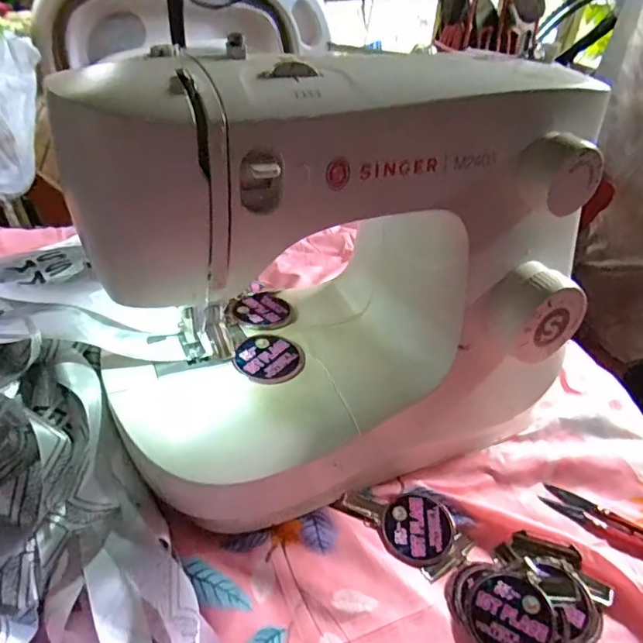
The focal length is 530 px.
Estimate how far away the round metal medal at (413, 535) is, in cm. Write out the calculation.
Edges: (379, 530), (456, 530)
Real size ≈ 5.4 cm
Size in the image = 456 − 379 = 77 px
Distance from the camera = focal length × real size / size in the image = 530 × 5.4 / 77 = 37.2 cm
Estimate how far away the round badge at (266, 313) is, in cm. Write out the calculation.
Edges: (229, 311), (293, 309)
Real size ≈ 5.2 cm
Size in the image = √((293 − 229)² + (311 − 309)²) = 64 px
Distance from the camera = focal length × real size / size in the image = 530 × 5.2 / 64 = 43.1 cm
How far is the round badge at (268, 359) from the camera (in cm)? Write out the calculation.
Edges: (232, 359), (305, 359)
Real size ≈ 5.3 cm
Size in the image = 305 − 232 = 73 px
Distance from the camera = focal length × real size / size in the image = 530 × 5.3 / 73 = 38.5 cm
